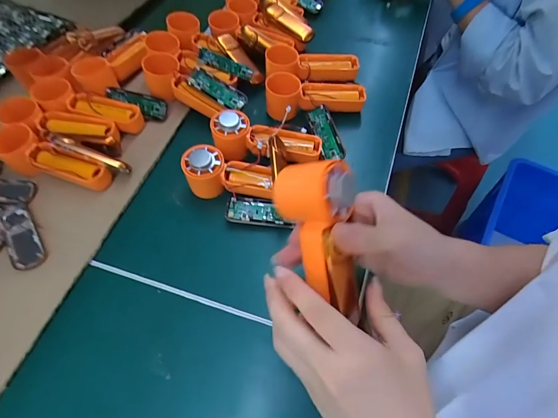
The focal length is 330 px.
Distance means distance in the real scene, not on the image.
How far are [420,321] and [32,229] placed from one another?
0.47 meters

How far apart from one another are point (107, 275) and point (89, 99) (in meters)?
0.23

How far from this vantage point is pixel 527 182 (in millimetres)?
868

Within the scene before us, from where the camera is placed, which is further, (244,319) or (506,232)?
(506,232)

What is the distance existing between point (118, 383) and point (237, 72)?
381 millimetres

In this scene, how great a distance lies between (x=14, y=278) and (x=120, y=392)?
0.515ft

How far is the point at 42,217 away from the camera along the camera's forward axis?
1.251ft

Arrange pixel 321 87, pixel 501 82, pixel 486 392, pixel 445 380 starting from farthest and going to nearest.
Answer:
pixel 501 82, pixel 321 87, pixel 445 380, pixel 486 392

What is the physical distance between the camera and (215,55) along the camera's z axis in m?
0.45

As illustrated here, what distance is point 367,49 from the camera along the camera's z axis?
20.90 inches

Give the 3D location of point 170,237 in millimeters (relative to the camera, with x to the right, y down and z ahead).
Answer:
(-116, 31, 369)

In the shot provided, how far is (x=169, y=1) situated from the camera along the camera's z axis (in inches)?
26.60

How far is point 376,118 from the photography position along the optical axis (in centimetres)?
64.1

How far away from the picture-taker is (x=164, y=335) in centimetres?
31.8

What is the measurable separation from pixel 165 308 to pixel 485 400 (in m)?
0.29

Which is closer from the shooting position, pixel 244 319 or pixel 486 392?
pixel 486 392

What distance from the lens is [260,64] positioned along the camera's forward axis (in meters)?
0.51

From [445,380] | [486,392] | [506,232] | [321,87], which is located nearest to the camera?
[486,392]

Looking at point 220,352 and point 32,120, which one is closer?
point 220,352

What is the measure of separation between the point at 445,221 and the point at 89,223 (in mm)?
1002

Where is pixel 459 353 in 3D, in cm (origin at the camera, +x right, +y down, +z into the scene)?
(16.8, 13.5, 30.1)

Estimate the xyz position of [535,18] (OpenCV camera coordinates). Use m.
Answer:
(0.373, -0.278, 0.462)

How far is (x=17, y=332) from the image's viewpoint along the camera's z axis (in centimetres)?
32.2
